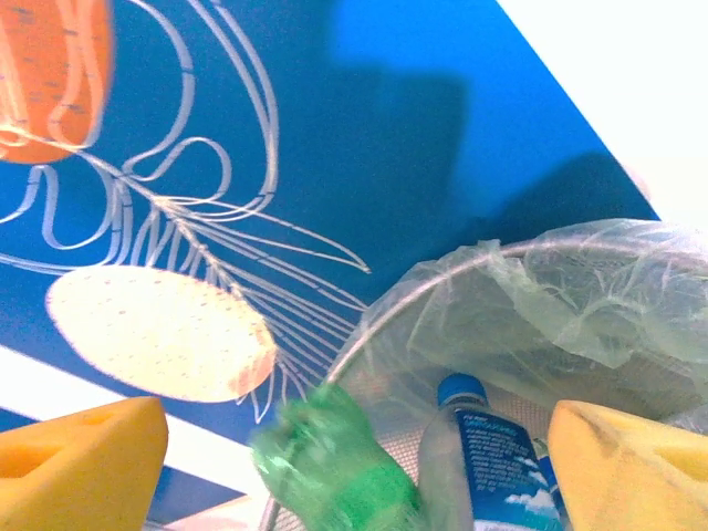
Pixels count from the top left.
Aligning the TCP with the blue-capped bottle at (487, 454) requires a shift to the right.
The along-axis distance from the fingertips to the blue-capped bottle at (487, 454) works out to seven centimetres.
